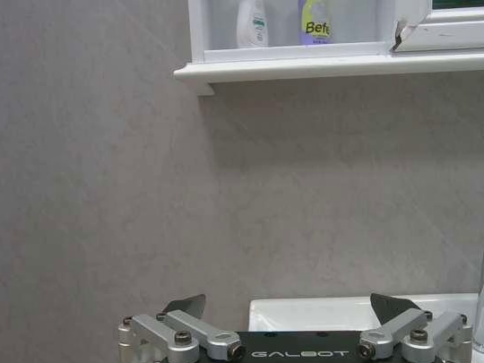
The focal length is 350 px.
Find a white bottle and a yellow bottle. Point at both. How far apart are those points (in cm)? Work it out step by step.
White bottle: at (252, 21), depth ≈ 49.3 cm
Yellow bottle: at (315, 21), depth ≈ 49.6 cm
Gap across the image ≈ 9.0 cm
Depth gap = 49.6 - 49.3 = 0.3 cm
Total distance = √(gap across the image² + depth gap²) = √(9.0² + 0.3²) = 9.0 cm
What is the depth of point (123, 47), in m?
0.59
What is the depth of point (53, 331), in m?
0.68
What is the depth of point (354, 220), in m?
0.62
